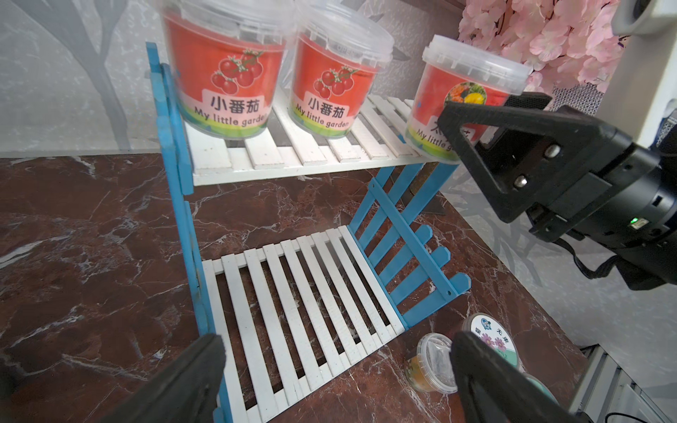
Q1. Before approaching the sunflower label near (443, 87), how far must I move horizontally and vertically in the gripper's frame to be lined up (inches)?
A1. The gripper should go 2.8 inches to the right and 3.4 inches up.

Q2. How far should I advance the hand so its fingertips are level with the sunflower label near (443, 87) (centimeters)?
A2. Estimated 11.3 centimeters.

